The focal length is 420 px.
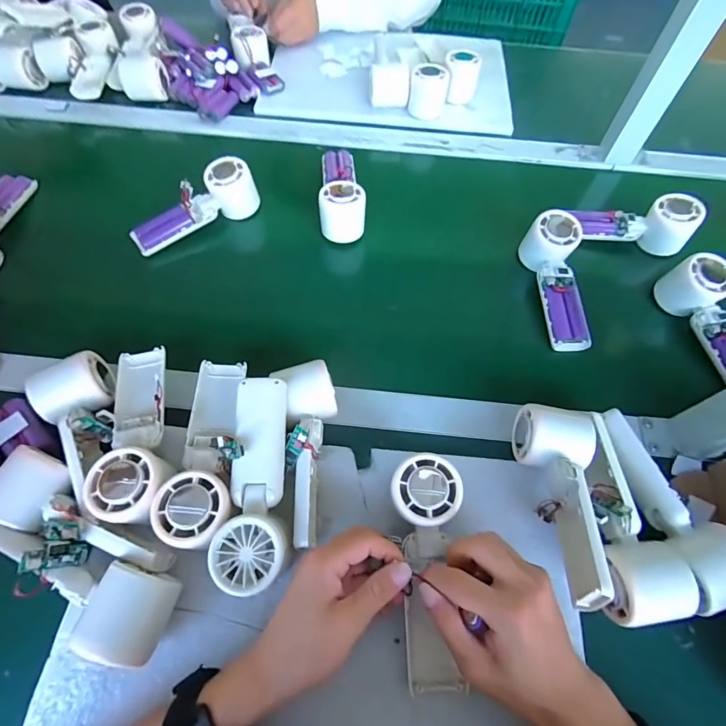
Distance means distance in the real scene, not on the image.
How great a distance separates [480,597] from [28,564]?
31.2cm

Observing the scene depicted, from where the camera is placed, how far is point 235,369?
403mm

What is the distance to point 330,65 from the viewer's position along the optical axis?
0.709m

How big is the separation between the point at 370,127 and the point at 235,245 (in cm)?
28.2

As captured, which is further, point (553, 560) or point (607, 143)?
point (607, 143)

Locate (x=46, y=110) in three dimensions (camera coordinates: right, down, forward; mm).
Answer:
(-503, -402, 662)

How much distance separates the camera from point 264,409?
1.163 feet

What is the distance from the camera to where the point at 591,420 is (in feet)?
1.239

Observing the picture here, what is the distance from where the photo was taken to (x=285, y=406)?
36.3 cm

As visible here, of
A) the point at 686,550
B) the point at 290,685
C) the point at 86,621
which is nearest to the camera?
the point at 290,685

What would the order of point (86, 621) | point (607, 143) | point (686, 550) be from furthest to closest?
point (607, 143) → point (686, 550) → point (86, 621)

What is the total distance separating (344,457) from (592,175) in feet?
1.900

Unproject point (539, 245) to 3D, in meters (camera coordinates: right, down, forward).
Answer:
(0.209, -0.139, 0.492)

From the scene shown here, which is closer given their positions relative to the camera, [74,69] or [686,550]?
[686,550]

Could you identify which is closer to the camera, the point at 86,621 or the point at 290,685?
the point at 290,685

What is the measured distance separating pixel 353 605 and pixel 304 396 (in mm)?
174

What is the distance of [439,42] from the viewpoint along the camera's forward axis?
2.415 feet

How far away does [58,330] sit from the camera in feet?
2.049

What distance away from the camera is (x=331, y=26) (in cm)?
75.3

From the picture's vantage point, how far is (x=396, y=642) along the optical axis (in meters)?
0.324

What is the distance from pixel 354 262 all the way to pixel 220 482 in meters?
0.343

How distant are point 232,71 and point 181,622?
757 millimetres

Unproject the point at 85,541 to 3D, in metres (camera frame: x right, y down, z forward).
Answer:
(-0.210, 0.134, 0.313)
